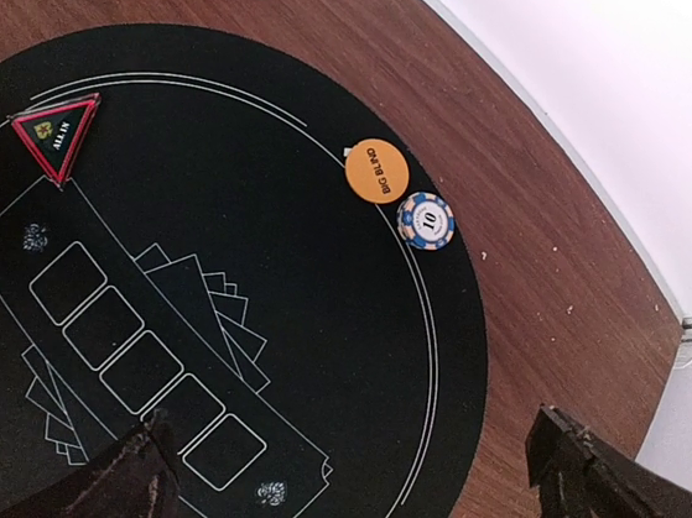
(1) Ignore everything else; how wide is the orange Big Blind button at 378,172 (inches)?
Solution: 1.9 inches
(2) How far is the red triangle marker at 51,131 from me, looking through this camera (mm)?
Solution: 224 millimeters
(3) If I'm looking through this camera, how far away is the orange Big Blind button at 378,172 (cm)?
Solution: 30.0 centimeters
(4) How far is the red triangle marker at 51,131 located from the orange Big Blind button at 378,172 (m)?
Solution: 0.231 meters
